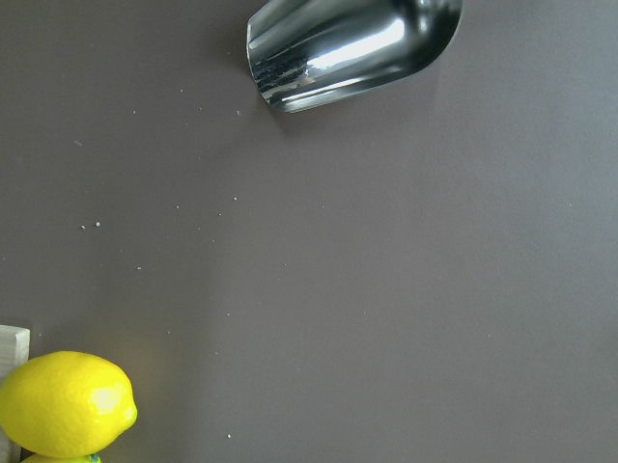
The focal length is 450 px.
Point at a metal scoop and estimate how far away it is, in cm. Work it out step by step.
Position in the image: (347, 42)
Edges: (246, 56), (438, 56)
Span in the image = 438 - 246 = 192 px
Real span ≈ 13.2 cm
Depth = focal length × real span / span in the image = 450 × 13.2 / 192 = 30.9 cm
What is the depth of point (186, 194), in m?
0.332
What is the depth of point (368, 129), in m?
0.332
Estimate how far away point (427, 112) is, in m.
0.332
